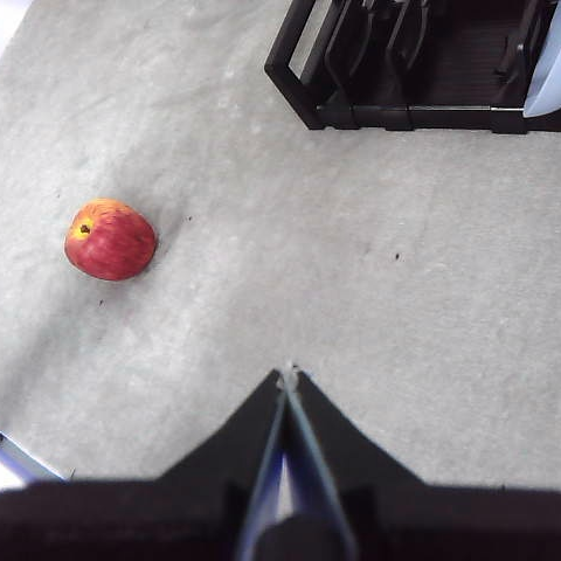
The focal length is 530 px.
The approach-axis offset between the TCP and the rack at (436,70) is 33.8 centimeters.
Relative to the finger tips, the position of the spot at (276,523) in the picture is lower.
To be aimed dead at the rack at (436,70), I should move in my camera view up.
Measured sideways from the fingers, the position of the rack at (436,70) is 11.5 centimeters right.
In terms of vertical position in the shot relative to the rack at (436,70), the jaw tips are further down.
